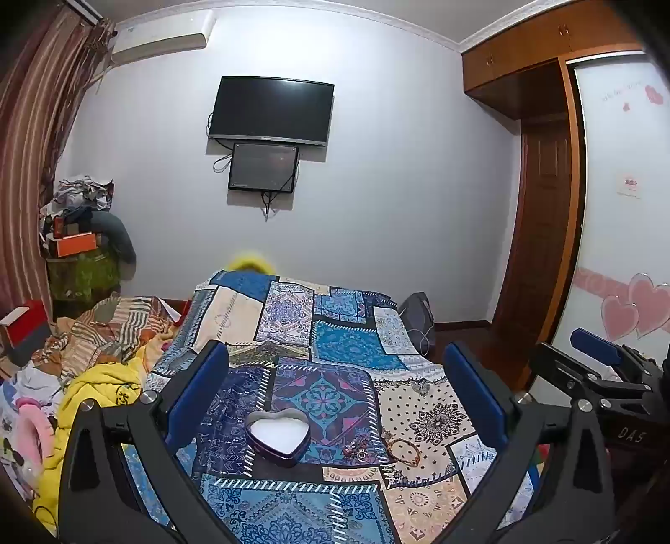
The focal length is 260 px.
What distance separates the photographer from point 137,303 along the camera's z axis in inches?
34.79

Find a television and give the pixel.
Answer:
(270, 111)

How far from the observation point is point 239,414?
14.02 inches

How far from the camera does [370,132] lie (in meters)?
1.500

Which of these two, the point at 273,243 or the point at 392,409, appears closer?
the point at 392,409

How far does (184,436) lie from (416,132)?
6.256 feet

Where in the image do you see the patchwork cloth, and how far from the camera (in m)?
[351, 342], 0.781 m

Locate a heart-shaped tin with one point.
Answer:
(278,435)

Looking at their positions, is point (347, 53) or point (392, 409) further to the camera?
point (347, 53)

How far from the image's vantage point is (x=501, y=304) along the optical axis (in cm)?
195.3

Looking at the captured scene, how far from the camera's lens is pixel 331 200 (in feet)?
5.166

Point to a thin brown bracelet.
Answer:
(404,451)

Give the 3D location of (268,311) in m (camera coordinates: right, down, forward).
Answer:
(-0.223, 0.137, 0.824)

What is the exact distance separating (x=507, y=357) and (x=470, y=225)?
111.5 centimetres

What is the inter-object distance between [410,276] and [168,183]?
179.6cm

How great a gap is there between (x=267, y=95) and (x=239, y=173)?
521 mm

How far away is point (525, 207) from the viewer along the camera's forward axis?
1.698 m

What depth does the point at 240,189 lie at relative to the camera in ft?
4.573

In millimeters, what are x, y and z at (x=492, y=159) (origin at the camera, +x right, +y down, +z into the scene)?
(1311, -925, 1728)

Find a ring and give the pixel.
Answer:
[356, 450]

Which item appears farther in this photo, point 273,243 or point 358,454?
point 273,243

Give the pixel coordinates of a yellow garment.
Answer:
[100, 389]

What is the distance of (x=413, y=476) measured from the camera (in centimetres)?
28.0
